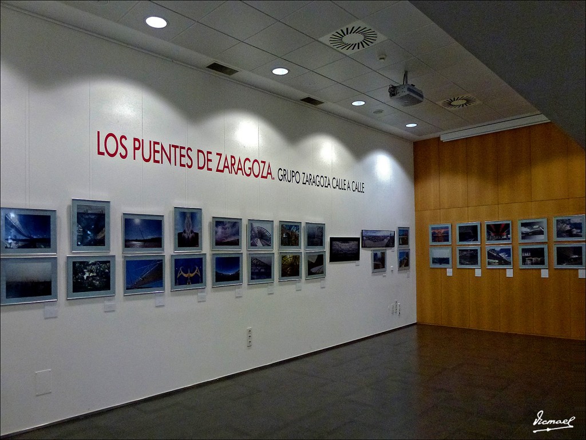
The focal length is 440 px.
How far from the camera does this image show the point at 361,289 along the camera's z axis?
1008 centimetres

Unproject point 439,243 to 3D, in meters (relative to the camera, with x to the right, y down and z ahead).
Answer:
(3.91, 0.62, 11.63)

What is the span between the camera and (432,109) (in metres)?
9.40

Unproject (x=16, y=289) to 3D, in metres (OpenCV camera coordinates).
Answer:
(-3.20, 0.81, 5.05)

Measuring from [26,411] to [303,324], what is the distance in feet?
15.7

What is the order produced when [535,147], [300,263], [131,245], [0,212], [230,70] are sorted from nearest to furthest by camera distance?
1. [0,212]
2. [131,245]
3. [230,70]
4. [300,263]
5. [535,147]

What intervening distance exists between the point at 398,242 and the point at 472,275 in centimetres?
202

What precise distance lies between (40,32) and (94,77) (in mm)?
765

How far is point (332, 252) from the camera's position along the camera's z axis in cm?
931

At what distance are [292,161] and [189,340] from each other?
153 inches

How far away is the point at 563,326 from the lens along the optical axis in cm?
966

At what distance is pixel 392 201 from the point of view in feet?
37.3

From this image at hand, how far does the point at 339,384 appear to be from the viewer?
668cm

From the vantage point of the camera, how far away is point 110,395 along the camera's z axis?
5.75m

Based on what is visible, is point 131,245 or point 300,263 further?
point 300,263

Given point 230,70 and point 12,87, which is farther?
point 230,70

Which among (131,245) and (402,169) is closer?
(131,245)

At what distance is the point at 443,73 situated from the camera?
24.3 ft

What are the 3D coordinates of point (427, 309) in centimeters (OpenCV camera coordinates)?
(365, 243, 1185)

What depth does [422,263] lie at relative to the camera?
39.4 ft

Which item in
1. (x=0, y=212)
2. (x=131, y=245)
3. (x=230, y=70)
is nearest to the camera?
(x=0, y=212)

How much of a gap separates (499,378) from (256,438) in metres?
4.17

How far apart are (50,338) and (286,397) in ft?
10.4
